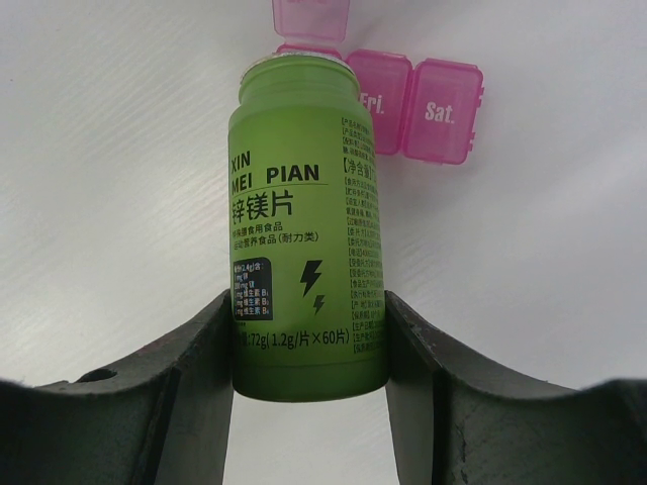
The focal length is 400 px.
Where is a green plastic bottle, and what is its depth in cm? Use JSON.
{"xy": [304, 214], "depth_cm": 10.9}
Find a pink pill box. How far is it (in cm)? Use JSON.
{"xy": [423, 106], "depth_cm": 15.9}
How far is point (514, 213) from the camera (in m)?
0.189
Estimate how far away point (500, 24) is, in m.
0.172
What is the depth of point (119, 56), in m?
0.181
